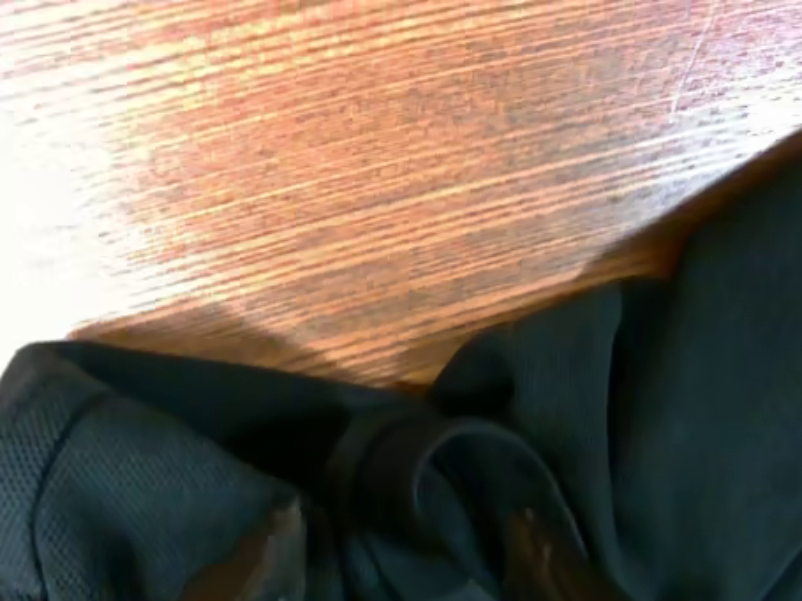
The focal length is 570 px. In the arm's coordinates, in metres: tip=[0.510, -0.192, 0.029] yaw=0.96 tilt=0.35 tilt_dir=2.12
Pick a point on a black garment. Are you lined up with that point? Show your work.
Black garment: pixel (735, 399)
Going straight down, the gripper lands at: (399, 504)
Gap right in the image ≈ 0.072 m
Gap up in the image ≈ 0.014 m
Image right, in the arm's axes = (cos(yaw), sin(yaw)) = (cos(0.96), sin(0.96)) = (0.574, 0.819)
Image up, in the arm's axes = (-sin(yaw), cos(yaw)) = (-0.819, 0.574)
Move = gap right × image right + gap up × image up = 0.072 × (0.574, 0.819) + 0.014 × (-0.819, 0.574) = (0.030, 0.067) m
Target = tip + move = (0.510, -0.192) + (0.030, 0.067) = (0.540, -0.125) m
Length of the move = √(0.030² + 0.067²) = 0.073 m
Lined up (within 0.02 m)? 0.073 ≥ 0.02, so no
